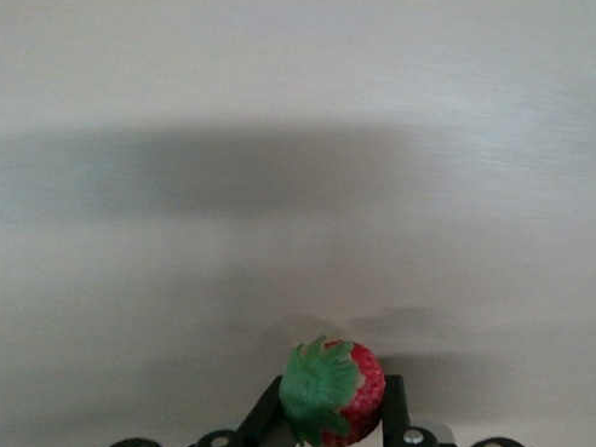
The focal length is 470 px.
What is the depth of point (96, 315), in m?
0.16
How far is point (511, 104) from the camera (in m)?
0.15
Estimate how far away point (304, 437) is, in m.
0.14
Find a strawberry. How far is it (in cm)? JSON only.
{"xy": [333, 383], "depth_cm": 13.5}
